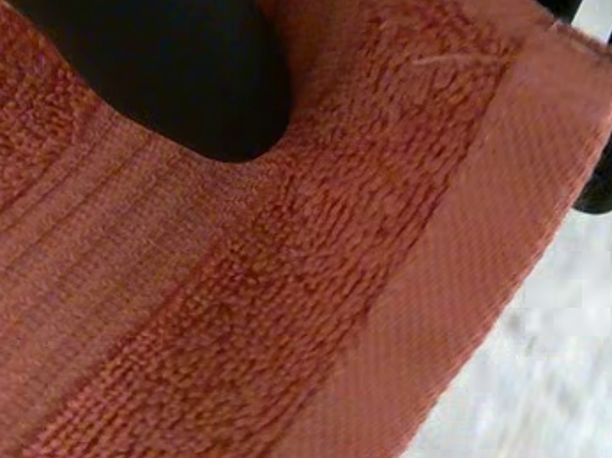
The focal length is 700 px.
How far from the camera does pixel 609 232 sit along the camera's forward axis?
28.48 inches

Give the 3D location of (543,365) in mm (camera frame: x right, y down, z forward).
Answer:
(214, 122, 614)

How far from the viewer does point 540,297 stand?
0.65 m

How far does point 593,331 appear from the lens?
0.65m

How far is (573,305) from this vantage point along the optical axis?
0.66 m

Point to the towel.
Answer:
(84, 389)

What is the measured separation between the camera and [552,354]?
24.49 inches

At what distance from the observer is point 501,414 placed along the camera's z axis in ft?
1.90

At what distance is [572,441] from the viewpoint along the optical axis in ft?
1.92

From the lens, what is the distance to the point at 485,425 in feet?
1.88
